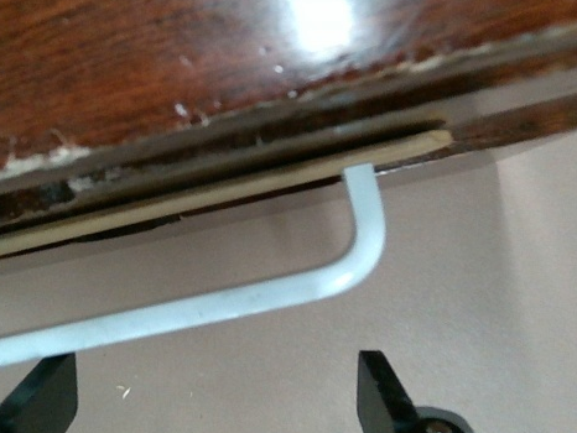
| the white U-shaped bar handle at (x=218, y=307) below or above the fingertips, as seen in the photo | above |
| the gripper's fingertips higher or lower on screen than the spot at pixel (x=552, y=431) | higher |
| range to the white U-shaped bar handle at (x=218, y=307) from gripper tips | 5.4 cm |
